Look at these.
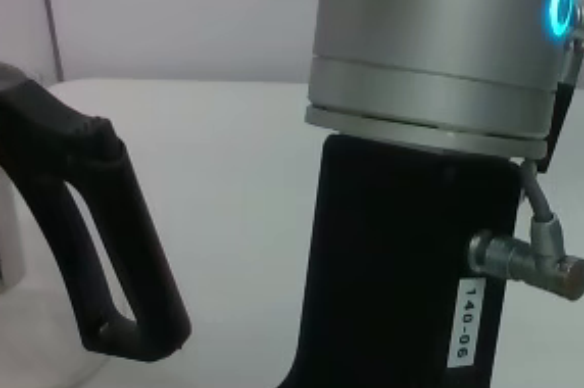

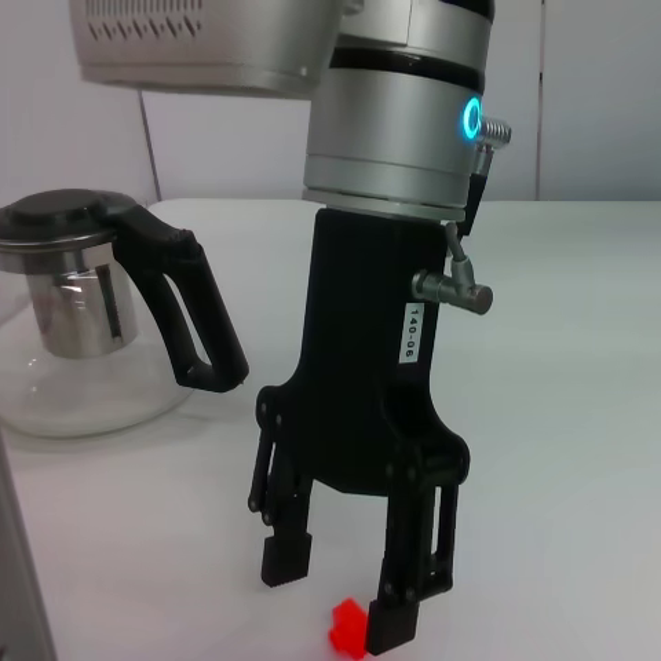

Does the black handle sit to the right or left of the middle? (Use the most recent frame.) left
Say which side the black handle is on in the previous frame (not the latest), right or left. left
